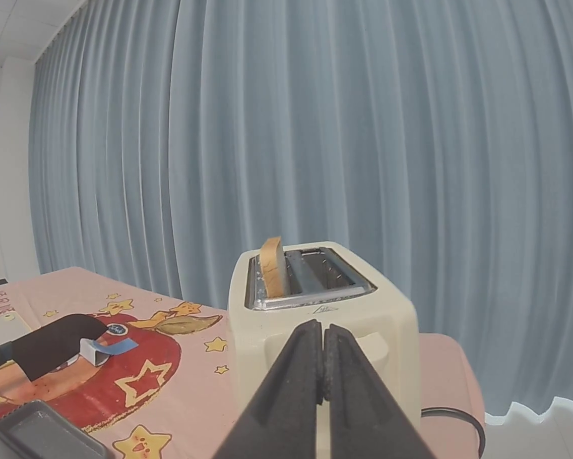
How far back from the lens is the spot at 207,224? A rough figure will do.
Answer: 114 centimetres
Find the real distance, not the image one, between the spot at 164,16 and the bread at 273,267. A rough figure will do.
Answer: 165 centimetres
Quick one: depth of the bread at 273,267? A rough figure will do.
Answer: 19 centimetres
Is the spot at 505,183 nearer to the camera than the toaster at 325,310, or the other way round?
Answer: The toaster at 325,310
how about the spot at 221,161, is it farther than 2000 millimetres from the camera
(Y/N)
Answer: N
